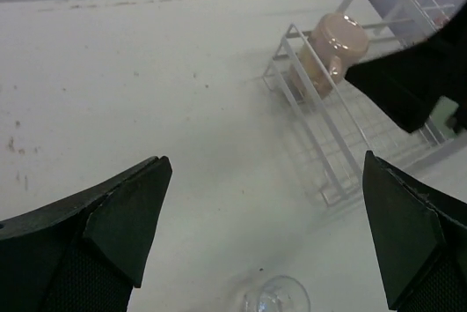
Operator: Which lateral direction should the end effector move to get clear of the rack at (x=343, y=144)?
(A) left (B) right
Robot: A
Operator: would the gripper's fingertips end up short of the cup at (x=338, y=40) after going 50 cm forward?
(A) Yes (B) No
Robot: B
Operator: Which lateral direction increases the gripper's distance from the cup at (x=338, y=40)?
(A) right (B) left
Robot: B
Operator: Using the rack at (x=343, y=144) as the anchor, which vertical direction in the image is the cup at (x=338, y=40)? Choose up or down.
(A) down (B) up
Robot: B
